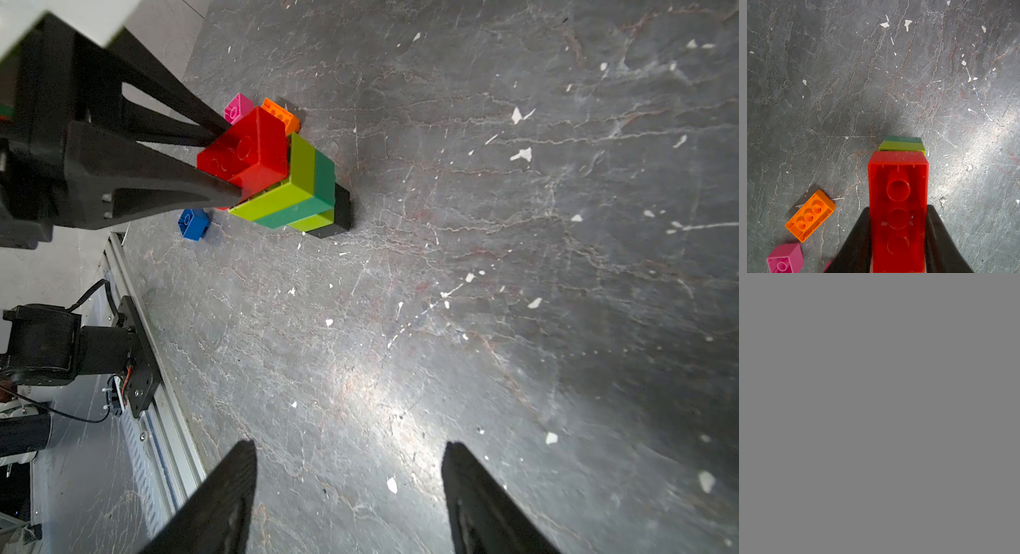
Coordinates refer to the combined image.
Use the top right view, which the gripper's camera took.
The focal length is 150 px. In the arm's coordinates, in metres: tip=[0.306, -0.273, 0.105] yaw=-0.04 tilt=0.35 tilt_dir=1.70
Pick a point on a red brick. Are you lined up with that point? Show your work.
Red brick: at (898, 189)
Spot straight below the gripper: (898, 217)
Gap right in the image: about 0.000 m
Gap up in the image: about 0.025 m
Image right, in the arm's axes = (cos(yaw), sin(yaw)) = (cos(-0.04), sin(-0.04)) = (0.999, -0.040)
Image up, in the arm's axes = (-sin(yaw), cos(yaw)) = (0.040, 0.999)
Move = gap right * image right + gap up * image up = 0.000 * (0.999, -0.040) + 0.025 * (0.040, 0.999) = (0.001, 0.025) m
Target = tip + move = (0.306, -0.273) + (0.001, 0.025) = (0.307, -0.248) m
Length of the move = sqrt(0.001^2 + 0.025^2) = 0.025 m
Lined up (within 0.02 m)? 0.025 >= 0.02, so no
